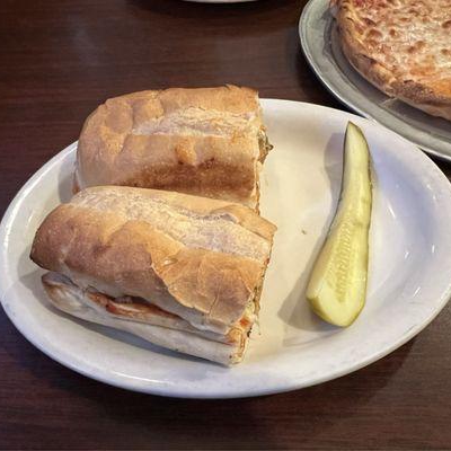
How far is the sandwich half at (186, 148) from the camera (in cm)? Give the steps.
Edges: (82, 125), (272, 148)
Real span: about 11.6 cm
Span in pixels = sqrt((272 - 82)^2 + (148 - 125)^2) = 191 px
Focal length: about 580 px
Distance from the camera = focal length * real span / span in pixels = 580 * 11.6 / 191 = 35.2 cm
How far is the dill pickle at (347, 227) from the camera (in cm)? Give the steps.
Edges: (367, 140), (323, 320)
Real span: about 10.7 cm
Span in pixels = sqrt((367 - 323)^2 + (320 - 140)^2) = 185 px
Distance from the camera = focal length * real span / span in pixels = 580 * 10.7 / 185 = 33.5 cm
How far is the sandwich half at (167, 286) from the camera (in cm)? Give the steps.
Edges: (37, 229), (262, 292)
Real span: about 11.6 cm
Span in pixels = sqrt((262 - 37)^2 + (292 - 229)^2) = 234 px
Distance from the camera = focal length * real span / span in pixels = 580 * 11.6 / 234 = 28.8 cm
